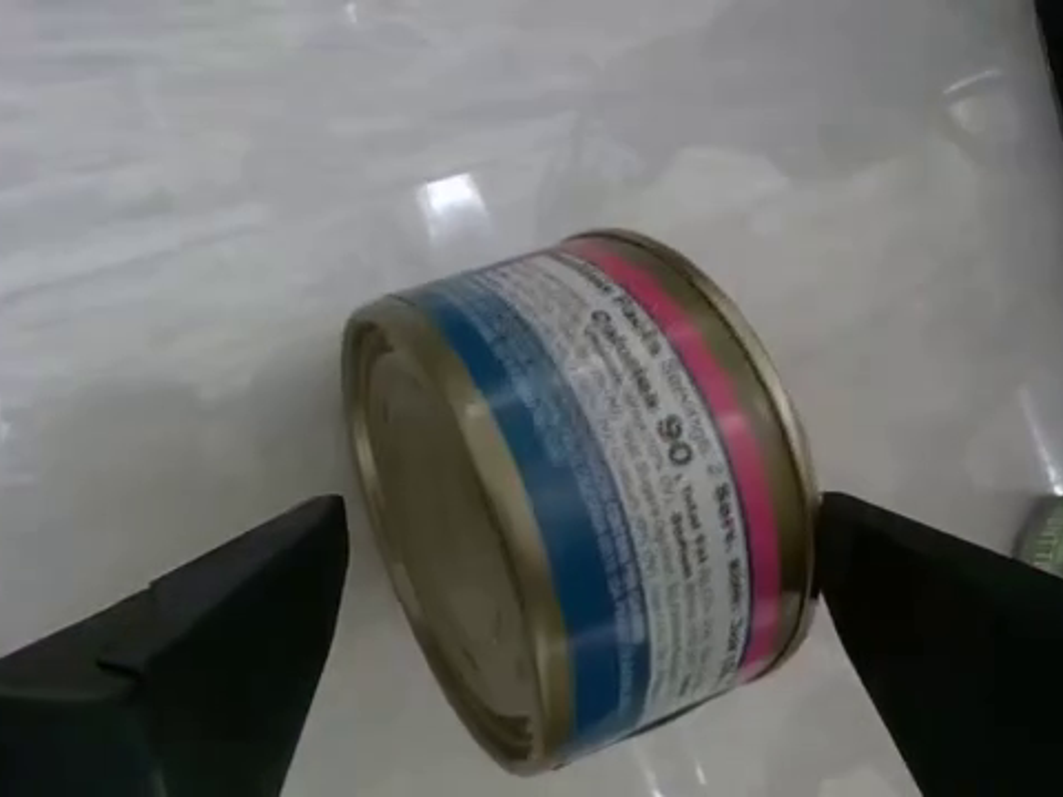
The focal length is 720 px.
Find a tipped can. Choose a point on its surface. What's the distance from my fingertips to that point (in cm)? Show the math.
Where the fingertips would meet: pixel (570, 531), depth: about 11.0 cm
Tipped can: pixel (581, 488), depth: about 8.9 cm
Forward = object depth - fingertip depth = 8.9 - 11.0 = -2.1 cm
Right of the fingertips: about -0.1 cm
Down from the fingertips: about -0.9 cm
Distance = sqrt(forward^2 + right^2 + down^2) = sqrt((-2.1)^2 + (-0.1)^2 + (-0.9)^2) = 2.3 cm
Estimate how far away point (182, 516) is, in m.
0.14
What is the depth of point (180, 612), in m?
0.07
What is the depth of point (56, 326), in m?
0.13
